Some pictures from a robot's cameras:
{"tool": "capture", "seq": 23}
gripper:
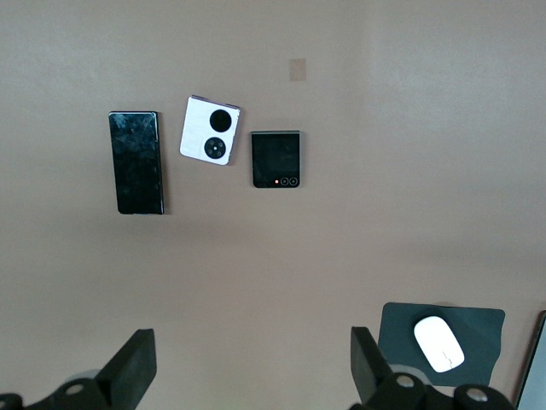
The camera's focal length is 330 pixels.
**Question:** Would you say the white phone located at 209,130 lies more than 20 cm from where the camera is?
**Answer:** Yes.

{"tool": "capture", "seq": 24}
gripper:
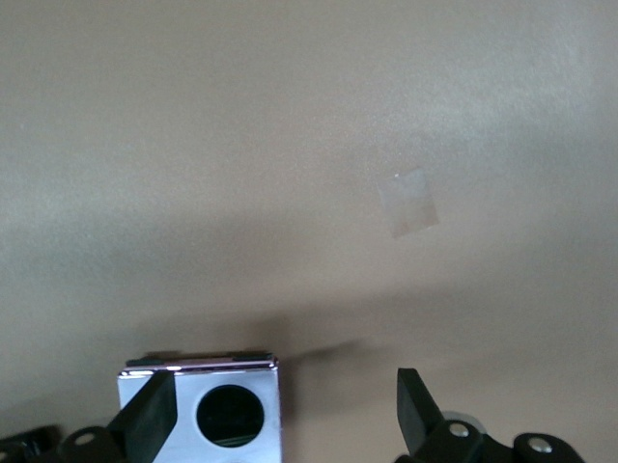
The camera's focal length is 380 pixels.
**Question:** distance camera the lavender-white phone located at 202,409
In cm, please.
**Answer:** That's 17.5 cm.

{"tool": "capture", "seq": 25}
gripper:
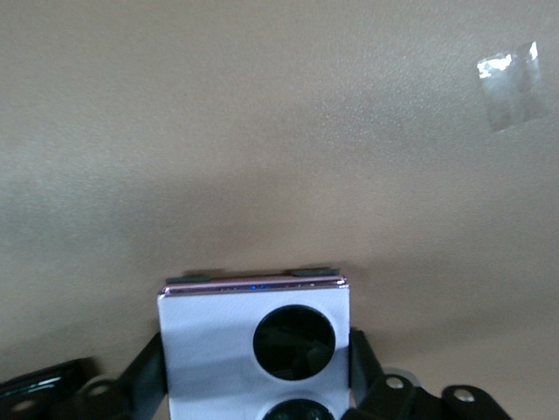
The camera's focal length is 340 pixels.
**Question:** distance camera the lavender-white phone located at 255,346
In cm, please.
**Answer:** Roughly 13.3 cm from the viewpoint.

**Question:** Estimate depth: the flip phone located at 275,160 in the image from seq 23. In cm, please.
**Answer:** Roughly 49.2 cm from the viewpoint.

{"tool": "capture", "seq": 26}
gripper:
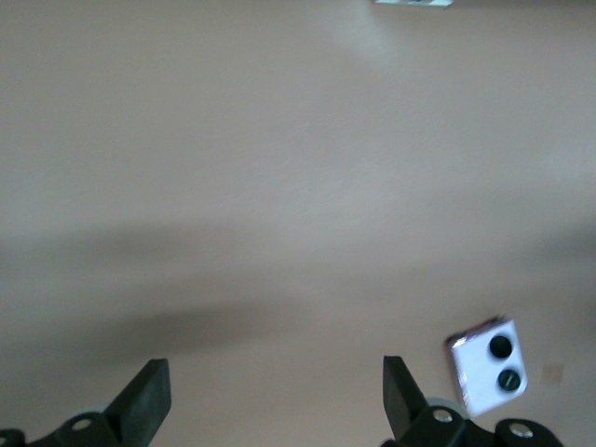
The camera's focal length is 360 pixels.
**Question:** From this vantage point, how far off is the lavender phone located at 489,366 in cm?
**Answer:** The camera is 39.1 cm from the lavender phone located at 489,366.

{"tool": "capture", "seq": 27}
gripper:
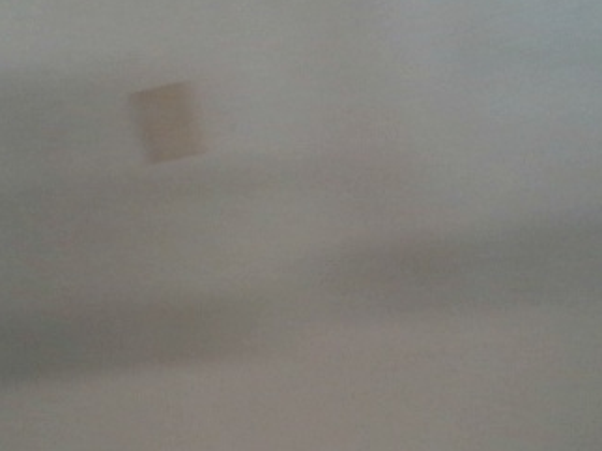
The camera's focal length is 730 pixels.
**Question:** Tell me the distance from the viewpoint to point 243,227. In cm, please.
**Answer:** About 30.6 cm from the camera.

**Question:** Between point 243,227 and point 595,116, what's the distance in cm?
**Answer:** roughly 15.0 cm

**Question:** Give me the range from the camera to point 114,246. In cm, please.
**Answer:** 30.2 cm or so.

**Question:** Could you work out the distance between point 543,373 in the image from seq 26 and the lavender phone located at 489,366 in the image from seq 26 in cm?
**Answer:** 8.4 cm or so.

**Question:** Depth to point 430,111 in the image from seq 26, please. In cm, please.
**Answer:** I'd say 37.3 cm.

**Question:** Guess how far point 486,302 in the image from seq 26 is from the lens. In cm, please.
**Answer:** The depth is 39.7 cm.

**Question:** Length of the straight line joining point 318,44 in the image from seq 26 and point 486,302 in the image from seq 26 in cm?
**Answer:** approx 32.5 cm

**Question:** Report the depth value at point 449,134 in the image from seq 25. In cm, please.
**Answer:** Its depth is about 13.7 cm.

